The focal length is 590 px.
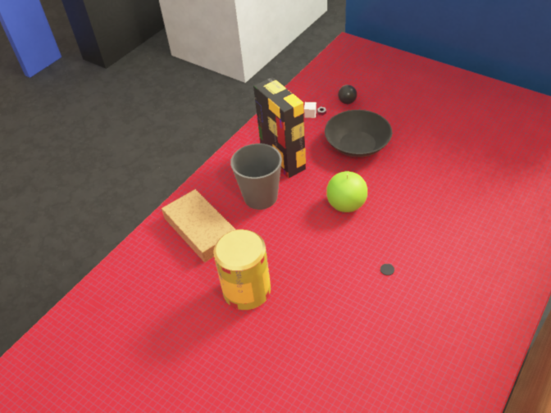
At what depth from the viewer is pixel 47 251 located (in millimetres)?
2205

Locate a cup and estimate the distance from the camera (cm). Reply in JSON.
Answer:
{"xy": [257, 165], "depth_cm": 104.2}

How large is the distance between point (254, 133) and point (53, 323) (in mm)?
508

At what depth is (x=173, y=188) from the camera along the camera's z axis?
2384 mm

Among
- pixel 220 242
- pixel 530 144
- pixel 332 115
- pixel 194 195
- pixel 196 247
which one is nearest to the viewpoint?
pixel 220 242

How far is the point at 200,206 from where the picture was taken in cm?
101.0

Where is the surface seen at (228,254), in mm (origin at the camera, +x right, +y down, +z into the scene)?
(-66, 68, 832)

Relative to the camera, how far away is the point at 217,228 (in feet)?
3.200

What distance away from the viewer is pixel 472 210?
0.999 m

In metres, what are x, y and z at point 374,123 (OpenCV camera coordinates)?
(0.193, -0.163, 1.140)

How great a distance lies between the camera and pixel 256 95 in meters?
1.026

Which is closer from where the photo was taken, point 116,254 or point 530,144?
point 116,254

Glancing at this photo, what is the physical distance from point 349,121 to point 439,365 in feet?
1.720

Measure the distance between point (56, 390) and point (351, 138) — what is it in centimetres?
66.7

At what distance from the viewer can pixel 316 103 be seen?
1223 mm

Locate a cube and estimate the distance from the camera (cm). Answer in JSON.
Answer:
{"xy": [310, 110], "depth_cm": 117.9}

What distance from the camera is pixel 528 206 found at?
3.271 feet

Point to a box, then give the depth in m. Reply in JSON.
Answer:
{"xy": [281, 124], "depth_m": 0.993}

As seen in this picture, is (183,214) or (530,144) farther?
(530,144)

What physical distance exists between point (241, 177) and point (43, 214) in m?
1.609
